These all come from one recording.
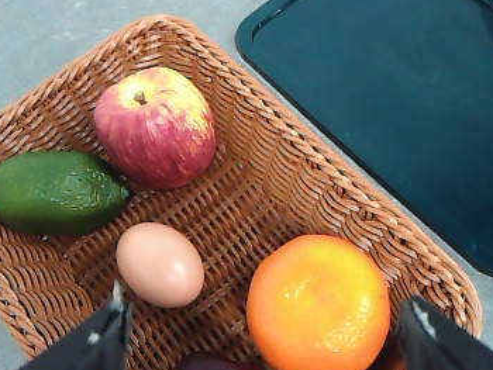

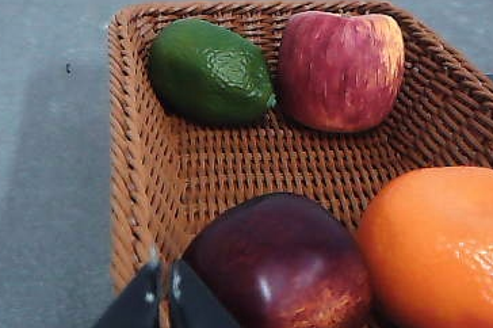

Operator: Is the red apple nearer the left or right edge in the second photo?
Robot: right
